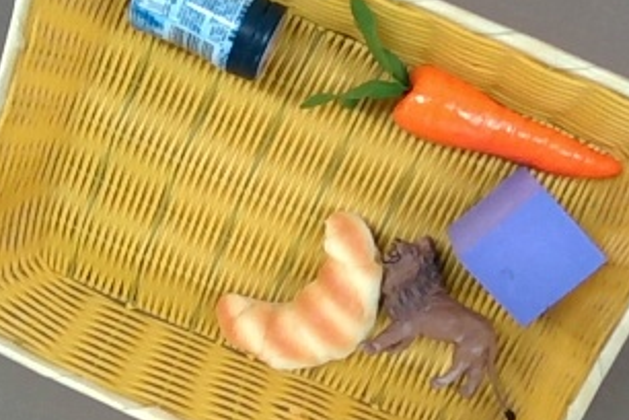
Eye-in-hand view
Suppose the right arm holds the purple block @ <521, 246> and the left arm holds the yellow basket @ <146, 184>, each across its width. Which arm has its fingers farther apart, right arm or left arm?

Left arm

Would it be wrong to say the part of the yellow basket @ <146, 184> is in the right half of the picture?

Yes

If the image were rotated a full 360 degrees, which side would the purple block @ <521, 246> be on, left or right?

Right

